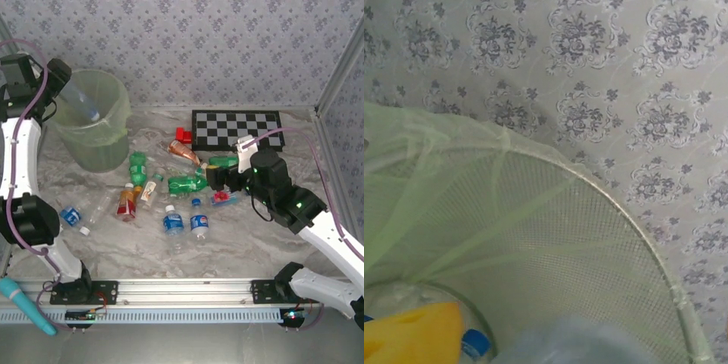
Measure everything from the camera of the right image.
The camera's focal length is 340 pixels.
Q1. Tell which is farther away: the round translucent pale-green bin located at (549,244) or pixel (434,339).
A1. round translucent pale-green bin located at (549,244)

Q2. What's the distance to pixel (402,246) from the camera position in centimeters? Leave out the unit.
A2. 30.2

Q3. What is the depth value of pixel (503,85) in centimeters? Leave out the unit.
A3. 37.6

